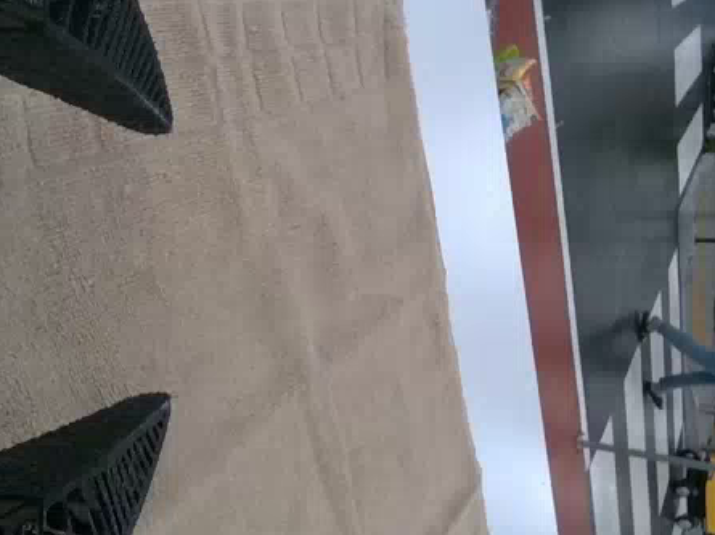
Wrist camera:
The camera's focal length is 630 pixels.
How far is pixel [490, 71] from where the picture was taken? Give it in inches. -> 21.2in
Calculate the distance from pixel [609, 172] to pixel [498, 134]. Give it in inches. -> 147.4in
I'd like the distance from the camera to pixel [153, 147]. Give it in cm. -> 27.0cm
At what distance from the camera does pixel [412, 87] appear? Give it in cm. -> 43.2cm
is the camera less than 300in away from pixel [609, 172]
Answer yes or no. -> Yes
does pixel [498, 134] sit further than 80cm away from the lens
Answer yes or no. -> No
